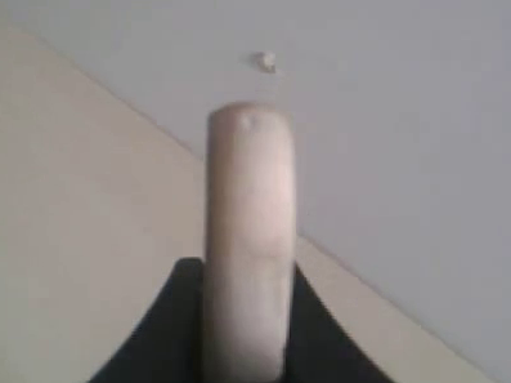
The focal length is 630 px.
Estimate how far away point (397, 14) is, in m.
0.434
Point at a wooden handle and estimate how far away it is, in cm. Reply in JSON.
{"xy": [250, 163], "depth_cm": 8.2}
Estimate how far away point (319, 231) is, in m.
0.534
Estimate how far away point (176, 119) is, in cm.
58.3
